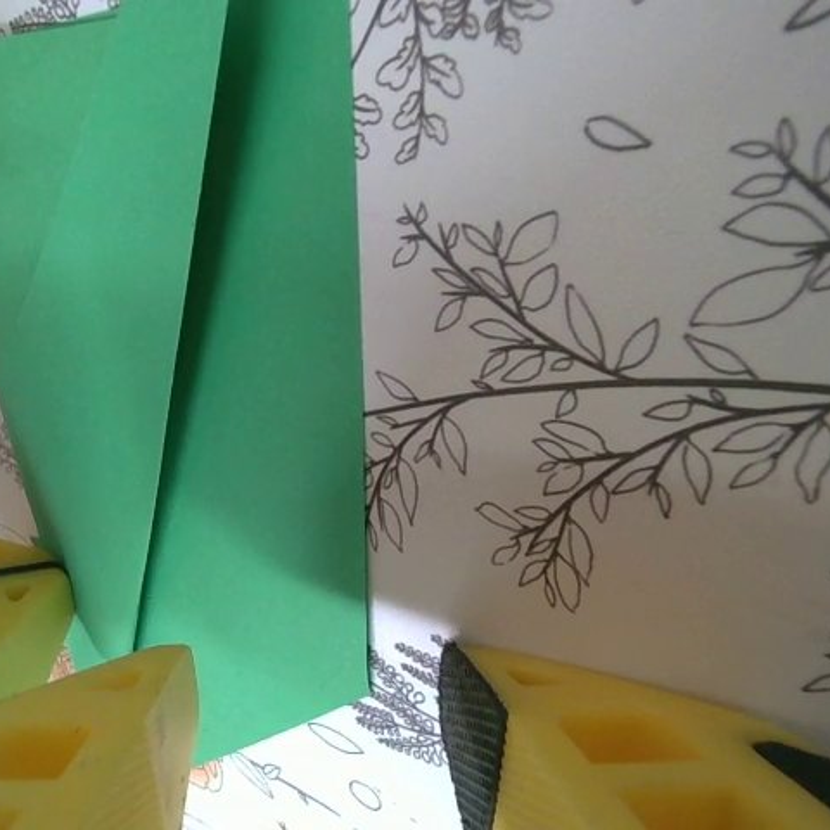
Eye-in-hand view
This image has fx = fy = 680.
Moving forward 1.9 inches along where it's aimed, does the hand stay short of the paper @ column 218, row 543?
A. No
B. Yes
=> A
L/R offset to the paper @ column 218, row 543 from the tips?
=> left: 1.8 centimeters
